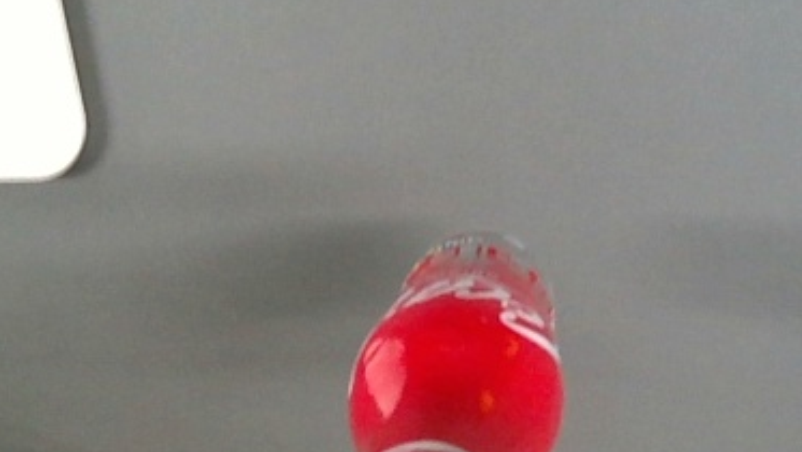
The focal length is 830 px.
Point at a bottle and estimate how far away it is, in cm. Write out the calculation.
Location: (456, 394)
Edge pixels: (351, 430), (548, 450)
Apparent size = sqrt((548 - 351)^2 + (450 - 430)^2) = 198 px
Real size ≈ 4.4 cm
Distance from the camera = focal length * real size / apparent size = 830 * 4.4 / 198 = 18.4 cm
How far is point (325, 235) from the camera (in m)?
0.485
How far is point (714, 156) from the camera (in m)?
0.456
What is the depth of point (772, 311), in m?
0.490
